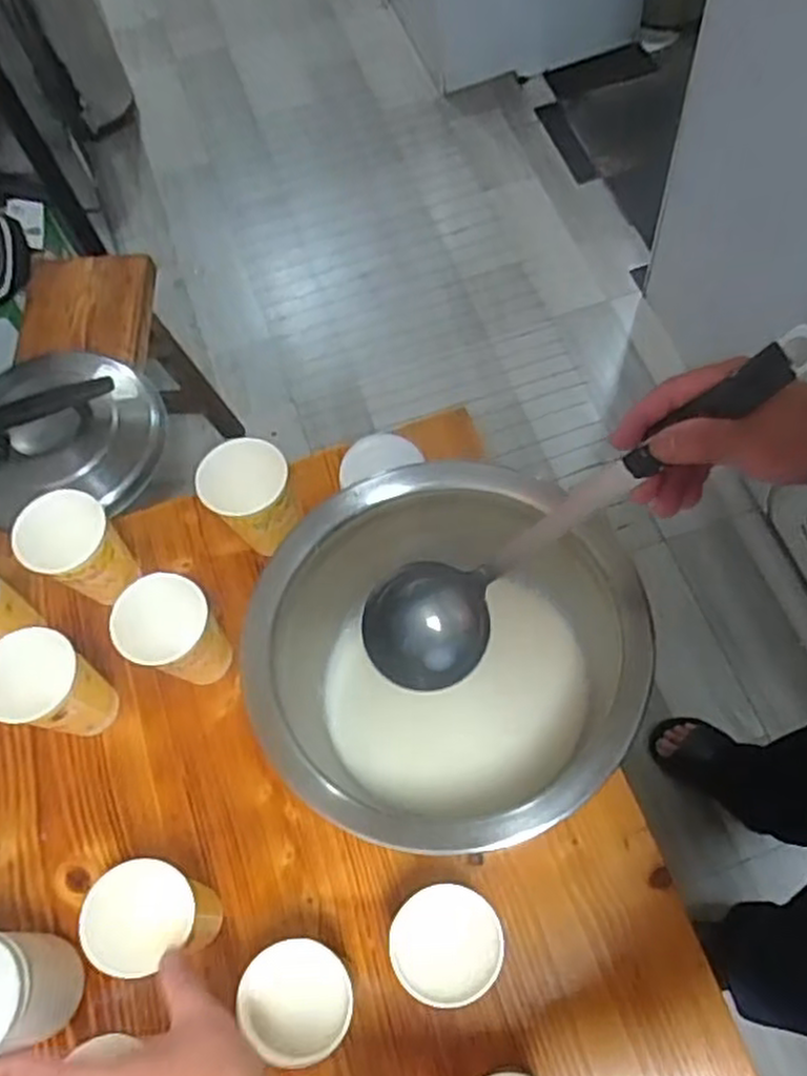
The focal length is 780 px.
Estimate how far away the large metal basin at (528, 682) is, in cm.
61.7
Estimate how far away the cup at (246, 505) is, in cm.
71.6
